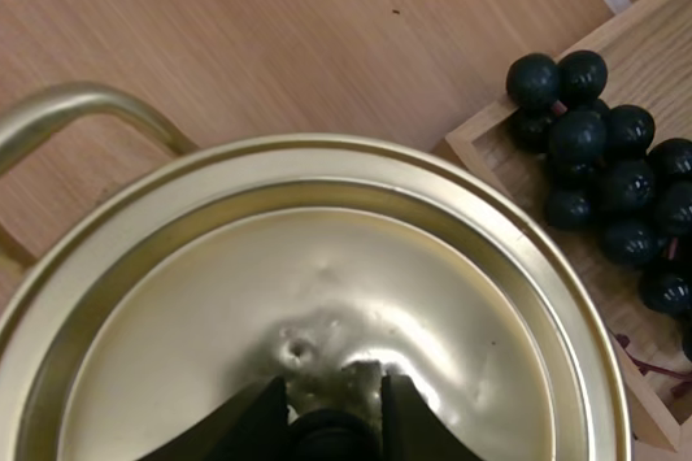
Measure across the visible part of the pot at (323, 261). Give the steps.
True size: about 15.3 cm
Edge pixels: (11, 301), (600, 320)
Size in pixels = sqrt((600 - 11)^2 + (320 - 301)^2) = 589 px
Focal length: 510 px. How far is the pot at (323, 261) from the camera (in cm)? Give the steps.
Depth = focal length * true size / size in pixels = 510 * 15.3 / 589 = 13.2 cm
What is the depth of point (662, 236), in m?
0.191
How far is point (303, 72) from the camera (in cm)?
21.4
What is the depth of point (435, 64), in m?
0.227
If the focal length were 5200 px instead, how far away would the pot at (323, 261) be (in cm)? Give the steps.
Depth = focal length * true size / size in pixels = 5200 * 15.3 / 589 = 135.1 cm
